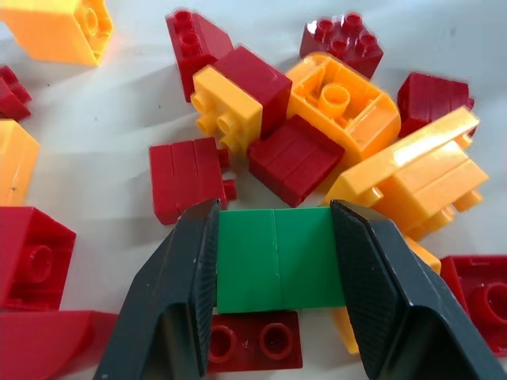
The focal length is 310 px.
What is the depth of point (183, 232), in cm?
7.9
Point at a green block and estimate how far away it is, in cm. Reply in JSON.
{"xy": [282, 254], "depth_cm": 9.7}
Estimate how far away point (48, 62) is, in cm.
17.3
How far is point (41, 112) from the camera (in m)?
0.158
